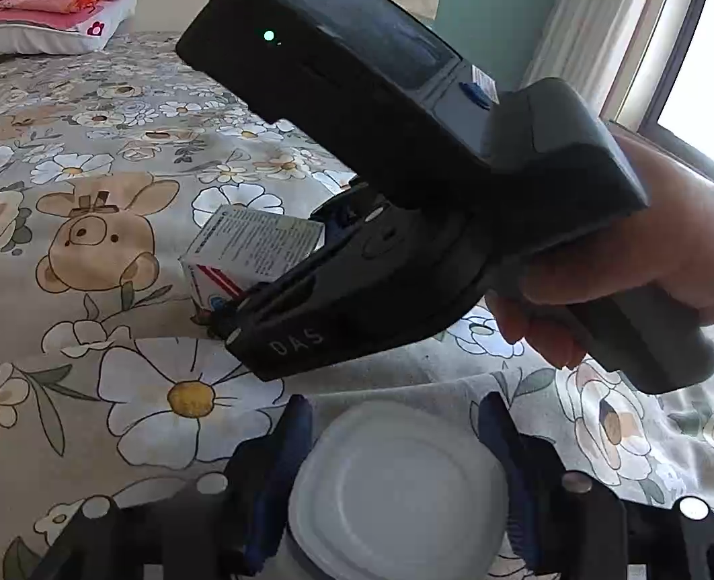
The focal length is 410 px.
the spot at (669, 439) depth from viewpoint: 19.5cm
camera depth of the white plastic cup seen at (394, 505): 7.6cm
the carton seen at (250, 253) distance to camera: 17.5cm
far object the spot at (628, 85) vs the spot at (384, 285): the spot at (628, 85)
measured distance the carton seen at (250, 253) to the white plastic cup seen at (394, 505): 12.7cm
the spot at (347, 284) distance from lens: 9.5cm
